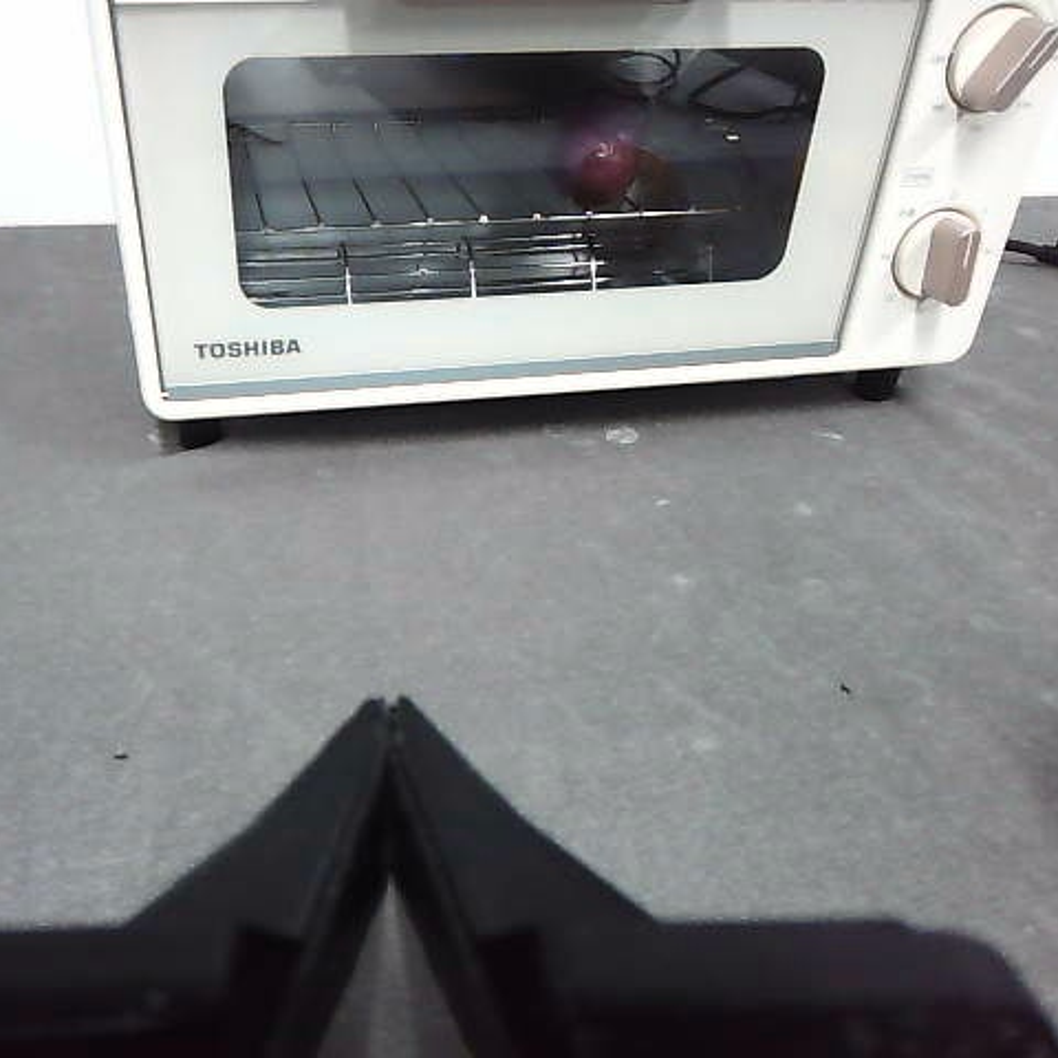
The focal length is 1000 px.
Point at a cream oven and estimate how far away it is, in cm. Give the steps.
Pixel: (538, 126)
Endpoints: (120, 221), (1010, 221)
Size in pixels = 1010 - 120 = 890 px
Physical size ~ 34.9 cm
Distance = focal length * physical size / size in pixels = 1000 * 34.9 / 890 = 39.2 cm
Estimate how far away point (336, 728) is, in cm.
29.5
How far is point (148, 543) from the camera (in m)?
0.375
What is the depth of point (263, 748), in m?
0.289
